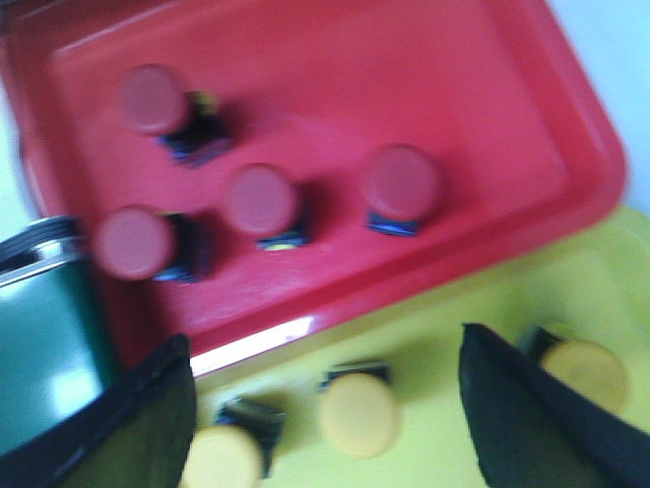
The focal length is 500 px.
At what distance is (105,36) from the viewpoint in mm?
342

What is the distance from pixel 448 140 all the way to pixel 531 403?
0.256 metres

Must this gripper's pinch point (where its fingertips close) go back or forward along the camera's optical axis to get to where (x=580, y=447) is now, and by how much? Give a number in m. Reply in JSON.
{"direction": "back", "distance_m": 0.049}

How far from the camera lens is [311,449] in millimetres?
303

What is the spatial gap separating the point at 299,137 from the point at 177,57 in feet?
0.332

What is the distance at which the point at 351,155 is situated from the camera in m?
0.322

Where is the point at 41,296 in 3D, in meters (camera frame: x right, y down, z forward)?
(-0.142, 0.032, 0.256)

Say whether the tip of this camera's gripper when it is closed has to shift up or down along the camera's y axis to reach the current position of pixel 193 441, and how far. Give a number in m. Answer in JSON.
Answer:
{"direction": "down", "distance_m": 0.066}

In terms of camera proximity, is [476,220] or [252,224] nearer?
[252,224]

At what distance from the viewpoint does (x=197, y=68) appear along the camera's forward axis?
0.338m

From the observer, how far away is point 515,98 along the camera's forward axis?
0.318 meters

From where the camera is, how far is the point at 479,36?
12.79 inches

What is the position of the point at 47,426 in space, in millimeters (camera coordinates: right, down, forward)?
(-135, 96, 249)

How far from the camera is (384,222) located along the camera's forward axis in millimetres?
282

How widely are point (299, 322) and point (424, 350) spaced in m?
0.081

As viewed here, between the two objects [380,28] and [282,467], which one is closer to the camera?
[282,467]

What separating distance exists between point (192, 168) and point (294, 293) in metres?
0.106

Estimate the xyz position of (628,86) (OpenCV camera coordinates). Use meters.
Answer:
(0.190, -0.090, 0.312)

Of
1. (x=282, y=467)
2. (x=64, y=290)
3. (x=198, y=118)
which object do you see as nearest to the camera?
(x=64, y=290)

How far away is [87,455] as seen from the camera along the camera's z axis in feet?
0.227

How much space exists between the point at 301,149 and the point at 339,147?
25 mm

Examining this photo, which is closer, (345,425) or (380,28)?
(345,425)

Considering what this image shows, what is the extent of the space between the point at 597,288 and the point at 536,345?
0.193ft

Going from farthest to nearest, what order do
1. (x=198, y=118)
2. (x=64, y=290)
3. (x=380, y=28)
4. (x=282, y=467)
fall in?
(x=380, y=28)
(x=282, y=467)
(x=198, y=118)
(x=64, y=290)

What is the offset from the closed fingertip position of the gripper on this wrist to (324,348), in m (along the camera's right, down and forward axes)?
(-0.001, 0.039, 0.192)

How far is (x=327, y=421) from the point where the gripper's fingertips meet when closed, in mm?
130

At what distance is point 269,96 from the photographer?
0.332 m
